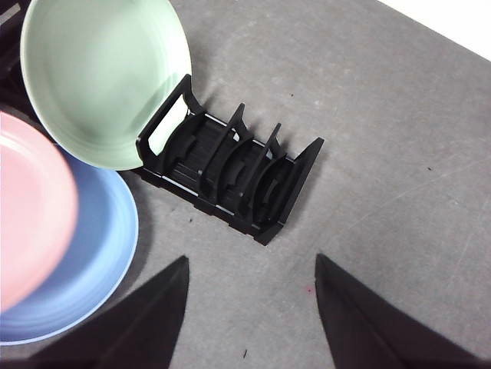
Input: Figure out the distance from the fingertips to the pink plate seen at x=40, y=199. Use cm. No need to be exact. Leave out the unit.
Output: 34
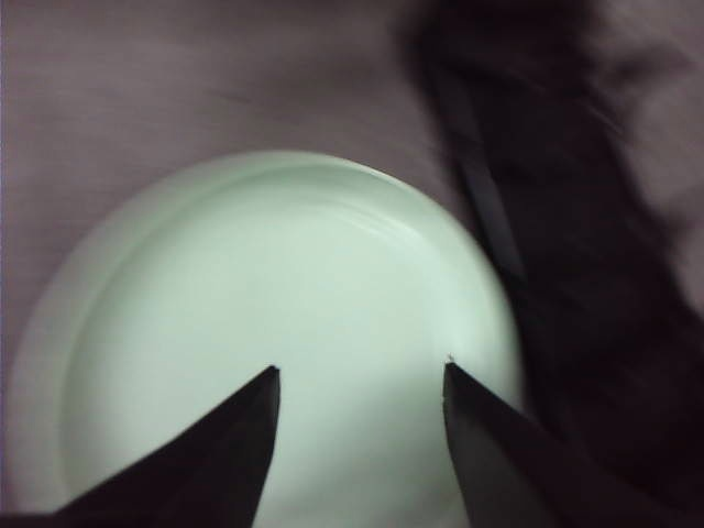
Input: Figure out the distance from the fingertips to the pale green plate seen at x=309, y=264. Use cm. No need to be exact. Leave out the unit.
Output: 14
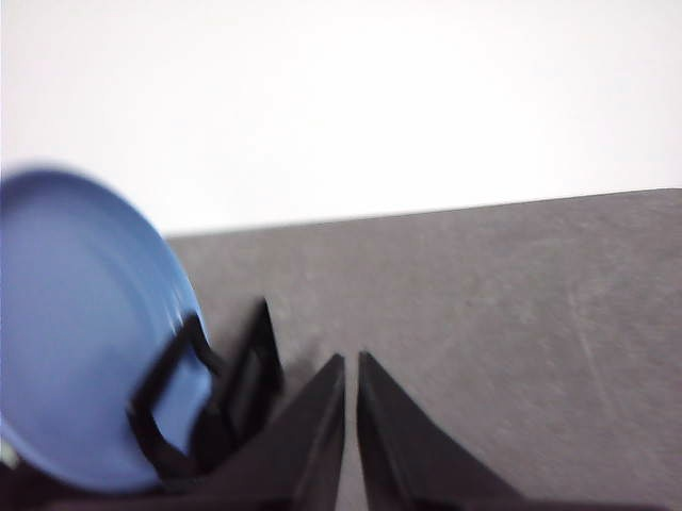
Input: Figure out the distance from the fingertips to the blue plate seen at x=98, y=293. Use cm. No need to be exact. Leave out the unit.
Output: 27
